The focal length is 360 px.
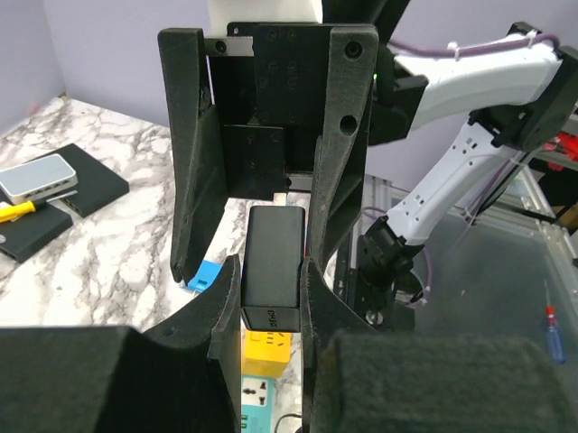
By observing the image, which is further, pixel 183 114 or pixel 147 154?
pixel 147 154

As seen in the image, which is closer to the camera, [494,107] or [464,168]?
[494,107]

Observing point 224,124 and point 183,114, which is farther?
point 224,124

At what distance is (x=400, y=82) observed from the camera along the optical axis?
0.955ft

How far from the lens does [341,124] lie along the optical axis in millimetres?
166

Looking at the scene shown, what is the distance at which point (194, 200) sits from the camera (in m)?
0.169

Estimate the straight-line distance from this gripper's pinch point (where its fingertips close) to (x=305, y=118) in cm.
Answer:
8.2

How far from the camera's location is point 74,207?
2.006ft

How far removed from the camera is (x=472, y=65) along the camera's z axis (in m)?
0.333

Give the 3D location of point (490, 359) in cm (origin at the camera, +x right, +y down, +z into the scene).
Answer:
(1.8, 1.3, 3.2)

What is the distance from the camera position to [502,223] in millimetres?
901

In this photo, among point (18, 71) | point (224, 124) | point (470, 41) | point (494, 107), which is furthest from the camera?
point (18, 71)

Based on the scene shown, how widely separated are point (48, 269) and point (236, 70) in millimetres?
519

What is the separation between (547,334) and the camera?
684 millimetres

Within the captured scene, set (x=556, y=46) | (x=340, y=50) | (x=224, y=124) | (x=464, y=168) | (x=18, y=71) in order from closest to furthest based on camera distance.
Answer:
(x=340, y=50) < (x=224, y=124) < (x=556, y=46) < (x=464, y=168) < (x=18, y=71)

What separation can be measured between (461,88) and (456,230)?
572 millimetres

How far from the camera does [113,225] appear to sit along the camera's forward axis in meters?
0.623

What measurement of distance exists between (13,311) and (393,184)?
794 millimetres

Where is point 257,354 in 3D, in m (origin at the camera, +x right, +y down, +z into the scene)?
(-0.043, 0.167, 0.441)

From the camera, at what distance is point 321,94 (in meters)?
0.176

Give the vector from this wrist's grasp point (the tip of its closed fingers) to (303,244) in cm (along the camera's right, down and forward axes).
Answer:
(1.2, -0.8, 0.6)

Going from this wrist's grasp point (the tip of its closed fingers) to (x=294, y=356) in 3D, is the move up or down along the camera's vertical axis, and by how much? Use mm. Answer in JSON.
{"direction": "down", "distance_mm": 190}

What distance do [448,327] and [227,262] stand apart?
624 mm

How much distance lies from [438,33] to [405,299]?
0.494 meters

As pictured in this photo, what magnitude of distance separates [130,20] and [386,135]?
67.4cm

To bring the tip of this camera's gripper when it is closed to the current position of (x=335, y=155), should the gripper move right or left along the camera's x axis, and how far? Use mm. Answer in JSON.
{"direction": "right", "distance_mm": 26}

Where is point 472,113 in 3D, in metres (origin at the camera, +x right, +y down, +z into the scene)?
(0.233, -0.139, 0.452)
